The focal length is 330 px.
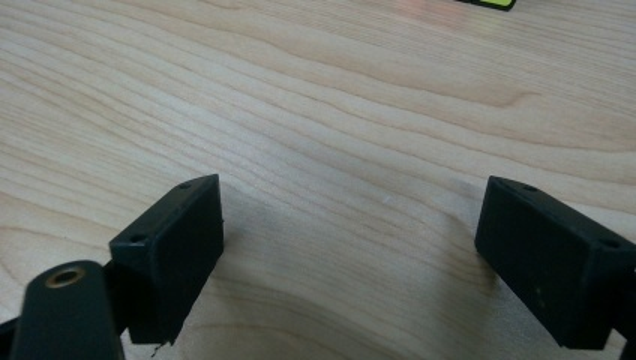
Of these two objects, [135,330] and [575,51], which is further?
[575,51]

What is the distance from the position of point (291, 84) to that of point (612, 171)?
121mm

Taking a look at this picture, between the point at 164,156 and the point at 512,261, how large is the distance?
0.11m

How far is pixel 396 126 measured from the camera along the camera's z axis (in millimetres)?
122

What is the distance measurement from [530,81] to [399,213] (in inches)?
3.28

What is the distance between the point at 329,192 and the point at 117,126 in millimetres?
85

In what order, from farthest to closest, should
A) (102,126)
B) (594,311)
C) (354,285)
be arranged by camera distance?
(102,126)
(354,285)
(594,311)

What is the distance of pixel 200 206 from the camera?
0.08 meters

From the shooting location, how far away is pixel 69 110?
128 mm

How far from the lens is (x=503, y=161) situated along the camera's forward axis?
0.377ft

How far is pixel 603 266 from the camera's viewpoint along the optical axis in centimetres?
5.8

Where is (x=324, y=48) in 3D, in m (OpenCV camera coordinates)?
(0.004, -0.058, 0.143)

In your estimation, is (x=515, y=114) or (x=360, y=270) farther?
(x=515, y=114)

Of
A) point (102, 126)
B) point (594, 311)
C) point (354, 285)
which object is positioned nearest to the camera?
point (594, 311)

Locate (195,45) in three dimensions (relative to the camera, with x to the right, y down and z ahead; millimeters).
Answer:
(-54, -60, 145)

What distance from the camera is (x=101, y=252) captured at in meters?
0.10

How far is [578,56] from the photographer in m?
0.14

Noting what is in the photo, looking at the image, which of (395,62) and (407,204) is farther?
(395,62)

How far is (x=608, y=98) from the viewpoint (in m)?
0.13

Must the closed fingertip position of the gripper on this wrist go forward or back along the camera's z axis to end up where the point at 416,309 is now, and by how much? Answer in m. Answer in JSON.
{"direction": "back", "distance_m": 0.020}

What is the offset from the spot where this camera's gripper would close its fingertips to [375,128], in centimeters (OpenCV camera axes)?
(1.3, -2.8, 1.0)

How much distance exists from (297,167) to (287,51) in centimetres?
5.9

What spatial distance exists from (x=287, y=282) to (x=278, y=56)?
9.6 centimetres

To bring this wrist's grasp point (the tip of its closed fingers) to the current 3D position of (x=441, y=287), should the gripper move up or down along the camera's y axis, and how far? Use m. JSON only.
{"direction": "down", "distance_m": 0.023}

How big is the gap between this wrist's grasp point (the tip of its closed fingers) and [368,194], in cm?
0.9

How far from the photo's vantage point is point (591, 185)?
110 mm

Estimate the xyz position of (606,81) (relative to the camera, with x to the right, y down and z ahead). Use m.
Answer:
(0.118, -0.040, 0.132)
